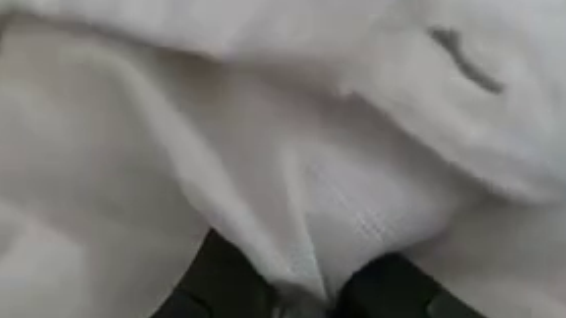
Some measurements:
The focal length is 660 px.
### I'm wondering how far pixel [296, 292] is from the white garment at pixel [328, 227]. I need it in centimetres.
The distance separating the white garment at pixel [328, 227] and pixel [296, 292] is roughly 0.9 cm.

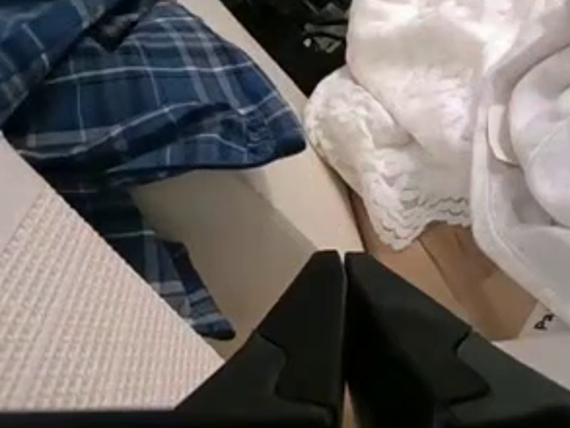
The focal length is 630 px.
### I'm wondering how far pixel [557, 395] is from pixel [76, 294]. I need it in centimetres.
The distance separating pixel [76, 294] and pixel [557, 395] is roughly 15.1 cm.

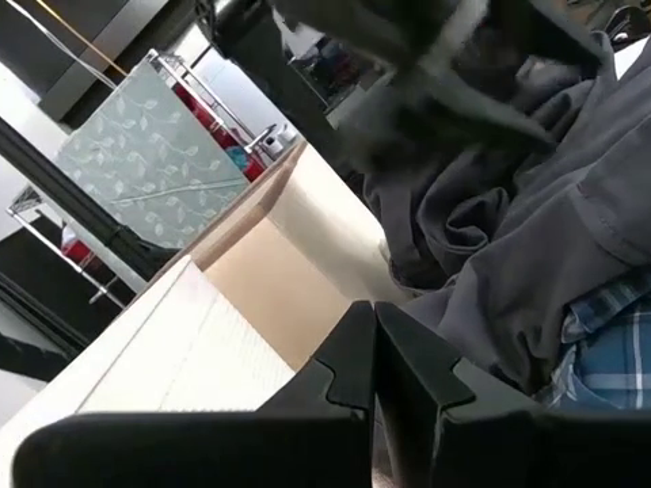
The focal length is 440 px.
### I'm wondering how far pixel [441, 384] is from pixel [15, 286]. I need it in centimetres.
The distance separating pixel [15, 286] and pixel [441, 384] is roughly 356.5 cm.

